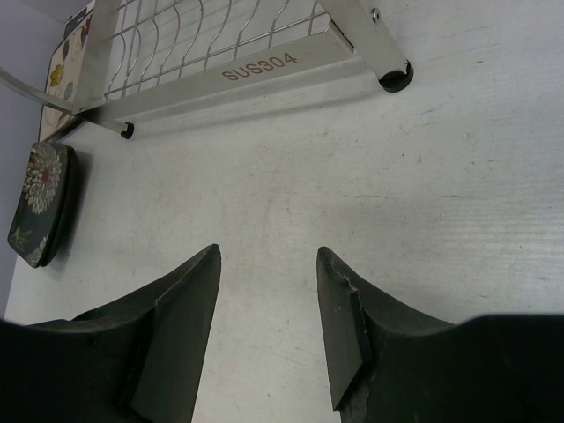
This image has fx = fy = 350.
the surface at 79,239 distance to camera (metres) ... 0.521
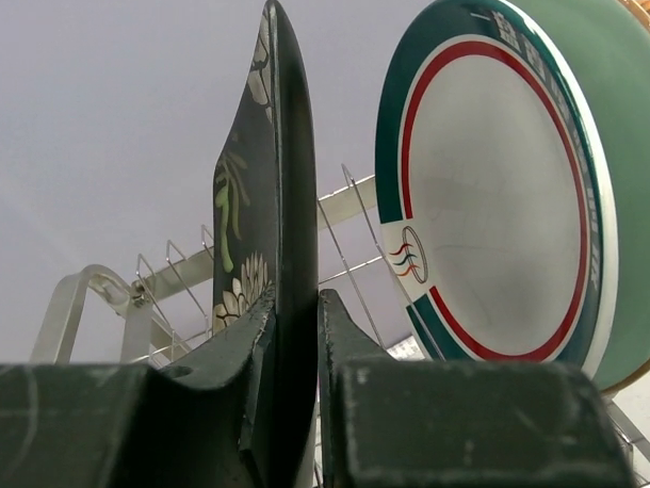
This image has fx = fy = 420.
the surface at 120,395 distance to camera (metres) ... 0.035
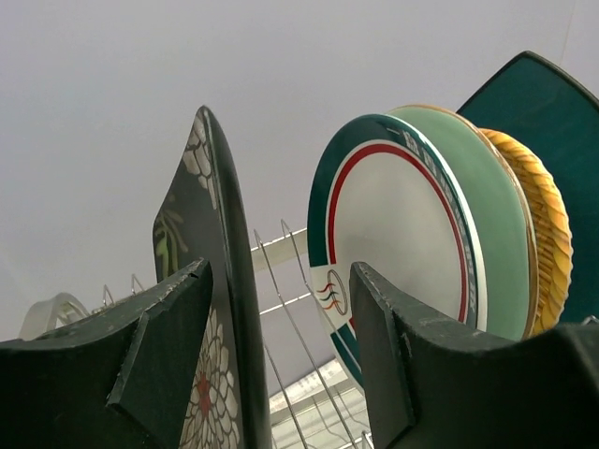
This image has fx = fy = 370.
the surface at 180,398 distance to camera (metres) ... 0.111
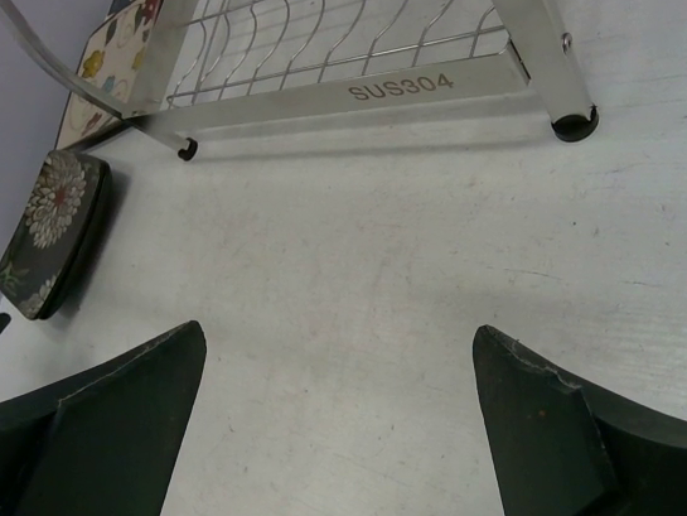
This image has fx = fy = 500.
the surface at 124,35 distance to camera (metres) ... 0.703
